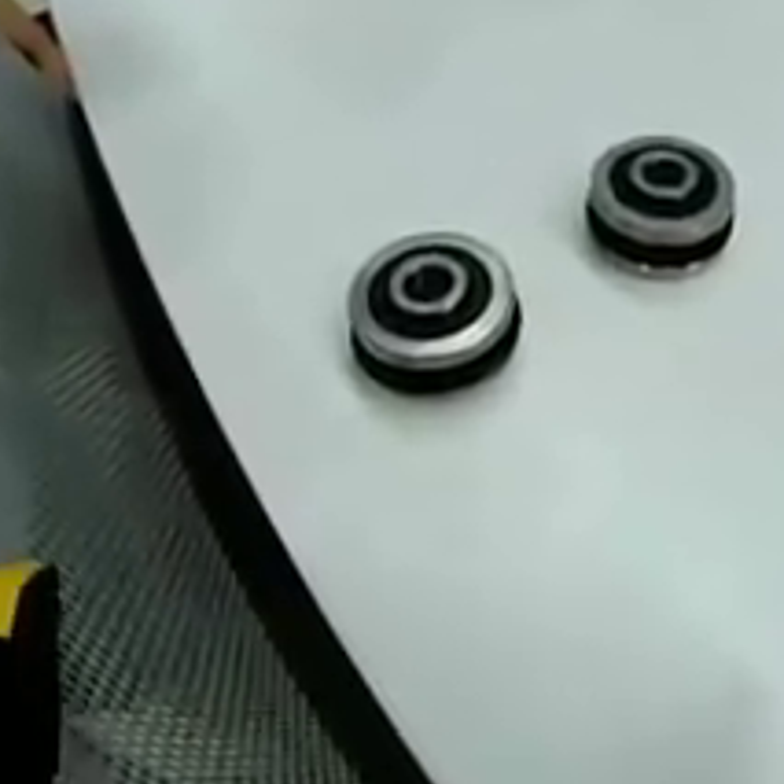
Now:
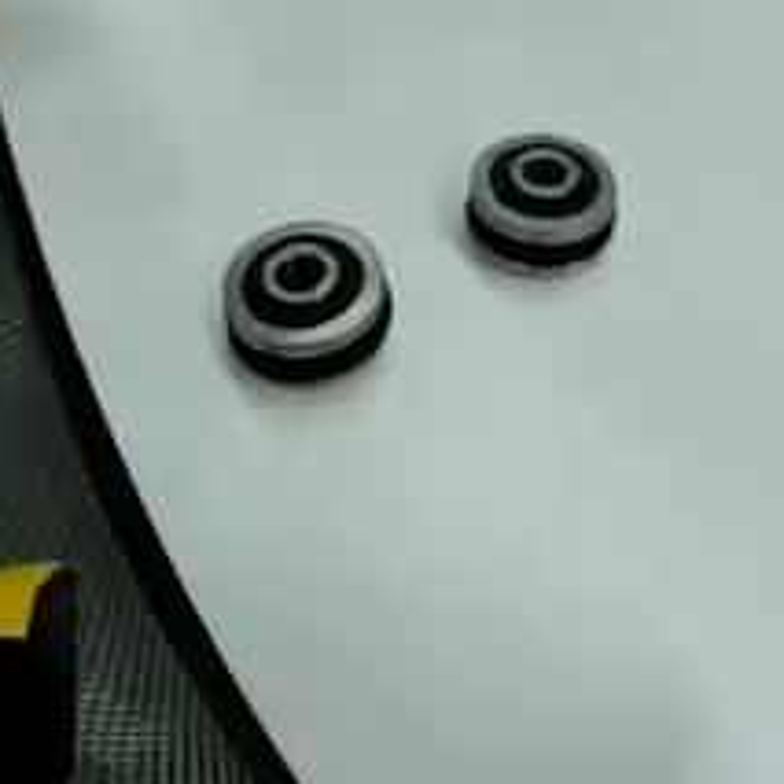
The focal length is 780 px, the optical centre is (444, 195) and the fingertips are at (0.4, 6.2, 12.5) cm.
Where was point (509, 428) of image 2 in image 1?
[645, 430]
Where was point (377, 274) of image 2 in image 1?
[504, 282]
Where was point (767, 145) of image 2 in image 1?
out of view
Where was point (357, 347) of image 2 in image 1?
[488, 356]
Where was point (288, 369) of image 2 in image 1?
[419, 381]
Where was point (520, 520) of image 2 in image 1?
[661, 522]
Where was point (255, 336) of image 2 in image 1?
[384, 349]
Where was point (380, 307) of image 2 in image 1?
[510, 314]
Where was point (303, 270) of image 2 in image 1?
[431, 281]
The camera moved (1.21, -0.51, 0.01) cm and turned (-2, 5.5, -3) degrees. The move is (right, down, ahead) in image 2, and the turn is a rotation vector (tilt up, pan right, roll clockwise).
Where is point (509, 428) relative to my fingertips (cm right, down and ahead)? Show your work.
Same point in image 1: (645, 430)
Lens distortion: too large to triangulate
Depth by eye: about 18.4 cm
Right of the camera: about 1.6 cm
Down from the camera: about 5.7 cm
Offset = (right, down, depth) - fingertips = (1.6, 5.7, 18.4) - (0.4, 6.2, 12.5) = (1.2, -0.5, 5.9) cm
Would closing now pinch that exact spot? no
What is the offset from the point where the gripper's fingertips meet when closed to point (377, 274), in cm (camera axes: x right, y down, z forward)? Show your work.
Same point in image 1: (504, 282)
Lens distortion: small
With the camera's turn undone = (504, 282) rotated by (2, -5.5, 3) degrees = (425, 255)
Disparity in x = 425 - 377 = 48 px
Pixels from centre = 425 - 444 = -19 px
Depth = (focal length * move right - pixels from centre * move ahead) / disparity = (780 * 1.21 - (-19) * 0.01) / 48 = (943.8 - (-0.19)) / 48 = 943.99 / 48 = 19.7 cm
Right of the camera = (x - centre x) * depth / focal length = (377 - 444) * 19.7 / 780 = -1.7 cm
Down from the camera = (y - centre y) * depth / focal length = (274 - 195) * 19.7 / 780 = 2.0 cm
Offset = (right, down, depth) - fingertips = (-1.7, 2.0, 19.7) - (0.4, 6.2, 12.5) = (-2.1, -4.2, 7.2) cm
Would closing now pinch that exact spot? no
